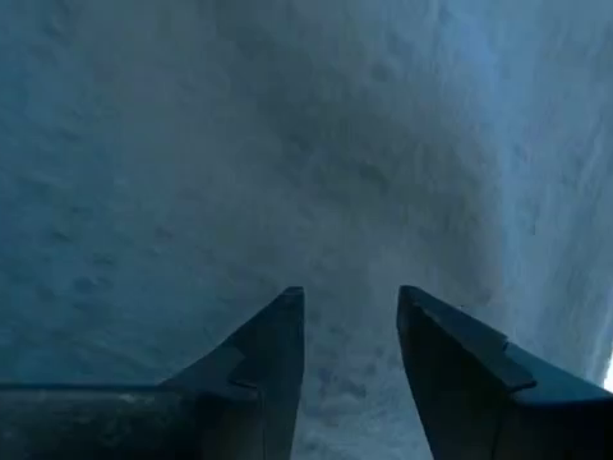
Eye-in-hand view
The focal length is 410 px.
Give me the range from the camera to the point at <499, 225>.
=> 12.9 centimetres.
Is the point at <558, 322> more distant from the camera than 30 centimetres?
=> No.
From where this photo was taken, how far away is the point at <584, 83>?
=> 13.6 centimetres.
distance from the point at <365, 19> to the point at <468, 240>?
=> 7.1 centimetres.
